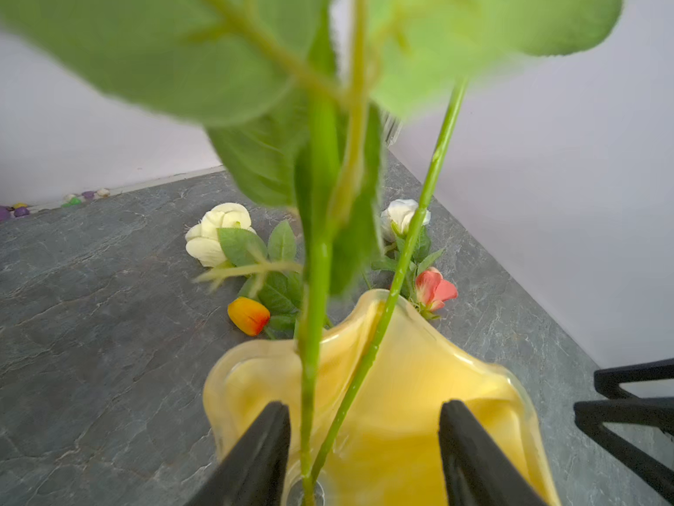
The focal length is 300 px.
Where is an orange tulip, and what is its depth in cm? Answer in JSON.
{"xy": [249, 314], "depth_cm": 31.7}
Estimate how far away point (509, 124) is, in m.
0.489
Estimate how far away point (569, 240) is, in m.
0.466
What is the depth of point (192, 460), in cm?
25.7
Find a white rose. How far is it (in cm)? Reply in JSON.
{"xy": [229, 215], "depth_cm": 35.7}
